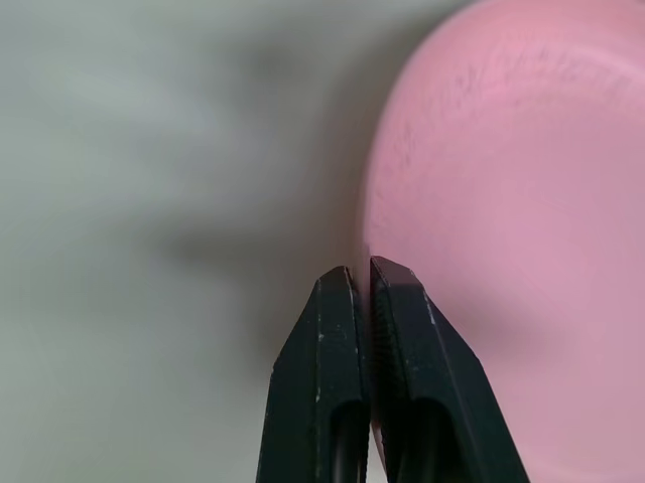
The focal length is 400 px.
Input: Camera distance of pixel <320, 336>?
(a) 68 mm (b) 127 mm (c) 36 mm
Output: a
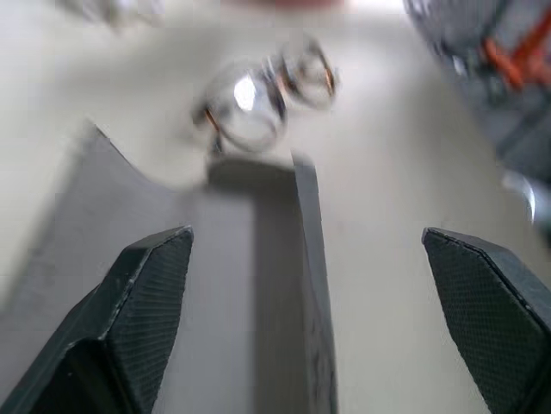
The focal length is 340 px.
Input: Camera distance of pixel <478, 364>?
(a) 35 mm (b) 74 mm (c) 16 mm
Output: b
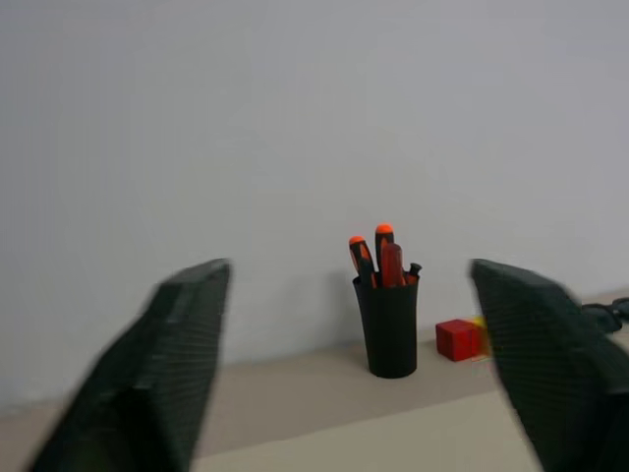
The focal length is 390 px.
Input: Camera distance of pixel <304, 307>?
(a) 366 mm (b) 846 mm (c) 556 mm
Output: c
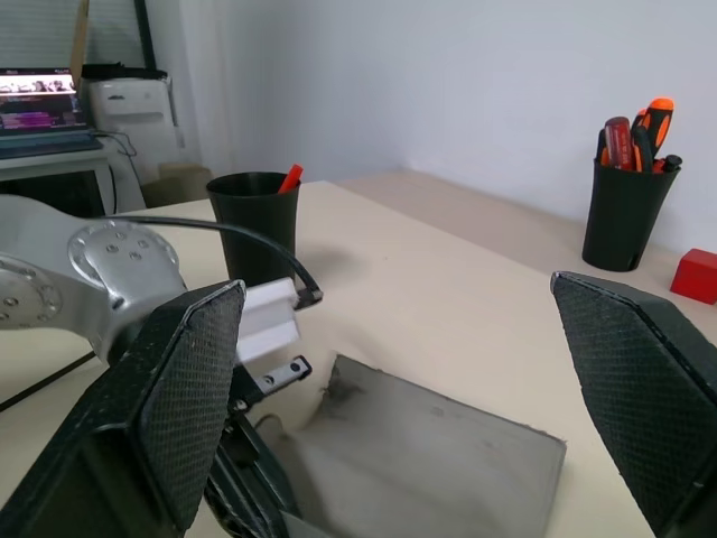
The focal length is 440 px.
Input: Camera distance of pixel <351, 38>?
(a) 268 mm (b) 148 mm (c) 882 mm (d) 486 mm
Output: c
